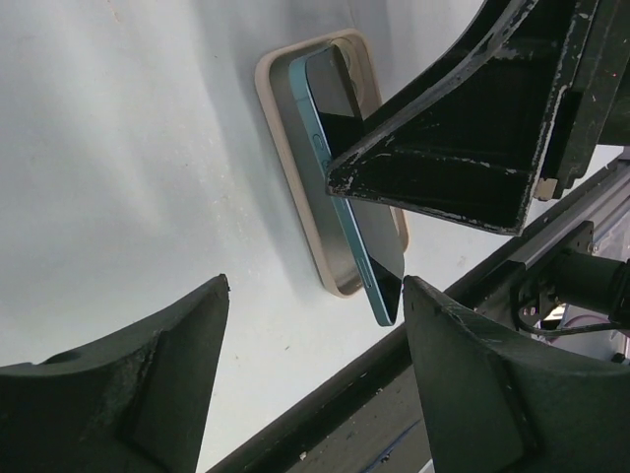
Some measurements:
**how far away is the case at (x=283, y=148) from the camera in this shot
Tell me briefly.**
It's roughly 21.3 cm from the lens.

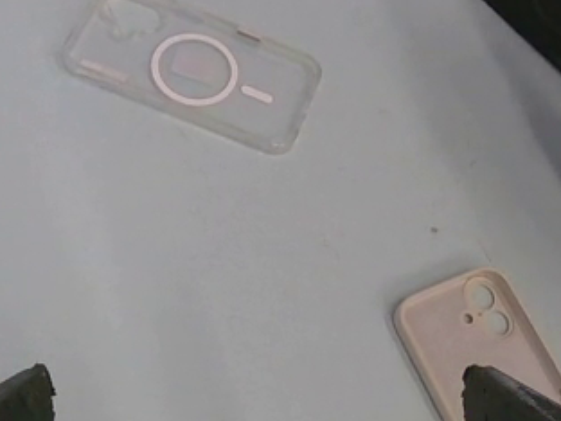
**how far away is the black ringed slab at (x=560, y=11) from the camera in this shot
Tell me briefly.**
It's roughly 53.0 cm from the lens.

